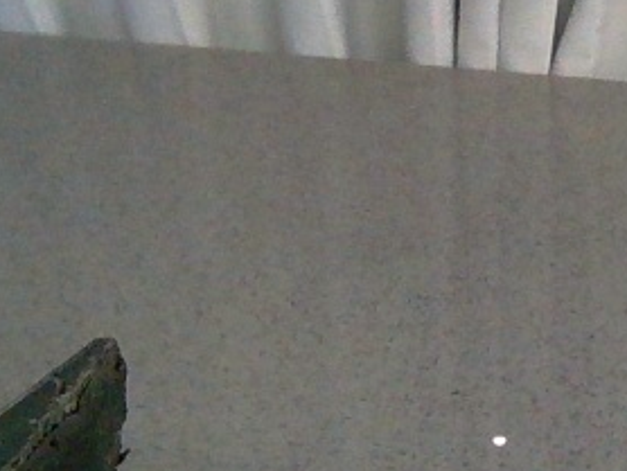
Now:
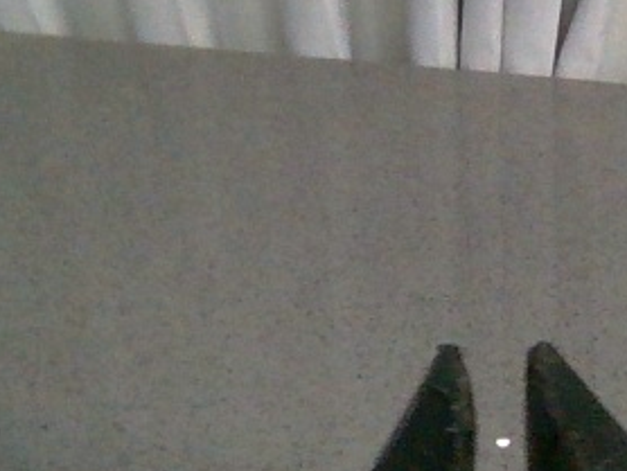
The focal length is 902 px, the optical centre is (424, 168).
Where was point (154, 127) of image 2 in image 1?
[151, 126]
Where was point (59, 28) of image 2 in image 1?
[56, 27]
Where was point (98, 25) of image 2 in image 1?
[94, 25]
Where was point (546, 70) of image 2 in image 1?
[543, 68]
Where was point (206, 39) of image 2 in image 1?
[203, 38]
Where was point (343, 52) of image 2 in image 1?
[340, 51]
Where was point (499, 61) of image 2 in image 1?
[496, 59]
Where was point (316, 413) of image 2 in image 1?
[313, 412]
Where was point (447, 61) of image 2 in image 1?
[444, 59]
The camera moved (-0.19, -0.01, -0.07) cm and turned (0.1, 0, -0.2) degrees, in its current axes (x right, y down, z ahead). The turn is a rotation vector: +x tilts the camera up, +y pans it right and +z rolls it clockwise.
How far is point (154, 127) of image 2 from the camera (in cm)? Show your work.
Match in image 1: (151, 126)
Lens distortion: small
With the camera's turn undone = (151, 126) rotated by (-0.1, 0, 0.2) degrees = (151, 127)
Parallax in x = 151 - 154 = -3 px, too small to triangulate
Depth by eye: about 62.9 cm
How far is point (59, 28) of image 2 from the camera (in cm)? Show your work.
Match in image 1: (56, 27)
Lens distortion: small
With the camera's turn undone = (56, 27) rotated by (-0.1, 0, 0.2) degrees = (57, 27)
Parallax in x = 57 - 59 = -2 px, too small to triangulate
Depth by eye: about 79.2 cm
